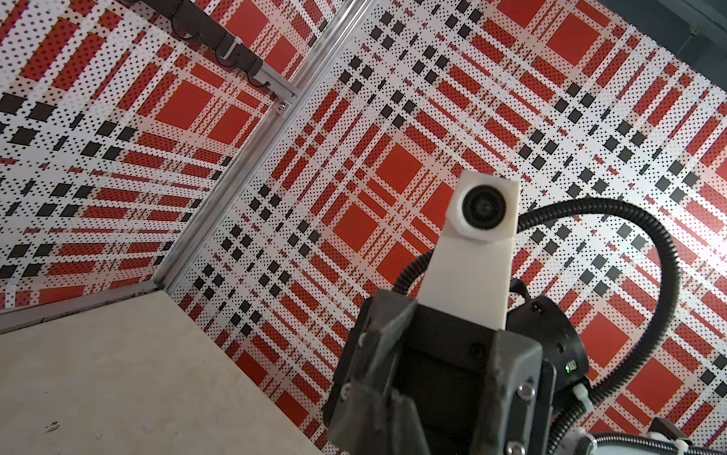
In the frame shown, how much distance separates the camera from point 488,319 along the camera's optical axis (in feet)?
0.649

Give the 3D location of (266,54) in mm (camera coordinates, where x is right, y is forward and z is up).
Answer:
(-161, 630, 273)

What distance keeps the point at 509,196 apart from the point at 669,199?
2.131 feet

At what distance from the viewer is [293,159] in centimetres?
78.2

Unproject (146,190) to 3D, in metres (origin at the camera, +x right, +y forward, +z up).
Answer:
(-0.359, 0.649, 0.060)

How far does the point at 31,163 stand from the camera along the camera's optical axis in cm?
46.9

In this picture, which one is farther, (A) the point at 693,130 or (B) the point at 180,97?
(A) the point at 693,130

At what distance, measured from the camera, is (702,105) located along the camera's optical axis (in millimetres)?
608

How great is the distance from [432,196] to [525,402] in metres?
0.587

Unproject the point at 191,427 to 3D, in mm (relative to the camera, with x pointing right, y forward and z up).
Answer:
(-251, 585, -274)

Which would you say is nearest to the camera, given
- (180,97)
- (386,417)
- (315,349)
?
(386,417)

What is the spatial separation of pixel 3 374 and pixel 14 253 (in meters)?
0.150

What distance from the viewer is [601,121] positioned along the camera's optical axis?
2.121 feet

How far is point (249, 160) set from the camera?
781mm

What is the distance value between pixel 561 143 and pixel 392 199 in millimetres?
331

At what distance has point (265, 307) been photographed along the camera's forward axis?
0.808 meters

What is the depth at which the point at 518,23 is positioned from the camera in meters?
0.671

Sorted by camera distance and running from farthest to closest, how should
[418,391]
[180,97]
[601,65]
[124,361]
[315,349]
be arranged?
1. [315,349]
2. [601,65]
3. [124,361]
4. [180,97]
5. [418,391]

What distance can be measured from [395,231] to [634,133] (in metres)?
0.466

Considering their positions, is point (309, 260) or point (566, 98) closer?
point (566, 98)

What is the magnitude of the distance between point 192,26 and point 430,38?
17.56 inches

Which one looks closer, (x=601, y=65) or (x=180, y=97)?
(x=180, y=97)

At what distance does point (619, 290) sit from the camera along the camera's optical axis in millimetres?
654
